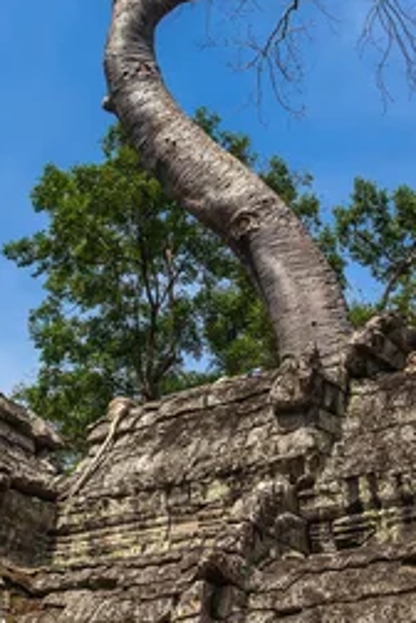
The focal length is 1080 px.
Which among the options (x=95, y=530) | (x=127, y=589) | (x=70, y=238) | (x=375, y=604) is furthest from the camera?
(x=70, y=238)

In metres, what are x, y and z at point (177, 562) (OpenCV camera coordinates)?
(-0.24, 1.93, 8.48)

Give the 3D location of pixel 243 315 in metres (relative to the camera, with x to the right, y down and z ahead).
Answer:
(0.83, 0.08, 25.19)

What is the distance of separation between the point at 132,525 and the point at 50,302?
631 inches

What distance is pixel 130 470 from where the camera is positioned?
10.7 m

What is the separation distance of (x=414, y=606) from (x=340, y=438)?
109 inches

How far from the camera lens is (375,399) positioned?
31.9 feet

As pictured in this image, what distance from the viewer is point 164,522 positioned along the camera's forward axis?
32.4 ft

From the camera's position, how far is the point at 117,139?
26.2m

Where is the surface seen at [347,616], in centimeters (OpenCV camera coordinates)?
(90, 197, 713)

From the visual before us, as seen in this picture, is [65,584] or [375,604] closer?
[375,604]

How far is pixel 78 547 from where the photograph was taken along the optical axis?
10427 millimetres

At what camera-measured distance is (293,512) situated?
8.85m

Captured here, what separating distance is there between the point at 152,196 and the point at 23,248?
355cm

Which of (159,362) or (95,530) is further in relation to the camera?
(159,362)

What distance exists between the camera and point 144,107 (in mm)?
16419

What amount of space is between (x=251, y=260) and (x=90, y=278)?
421 inches

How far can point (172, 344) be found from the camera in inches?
1002

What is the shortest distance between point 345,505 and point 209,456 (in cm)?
180

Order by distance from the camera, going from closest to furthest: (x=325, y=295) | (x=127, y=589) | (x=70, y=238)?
(x=127, y=589) < (x=325, y=295) < (x=70, y=238)

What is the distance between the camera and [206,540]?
920cm

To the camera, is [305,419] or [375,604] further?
[305,419]

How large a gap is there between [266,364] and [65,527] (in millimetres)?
14331
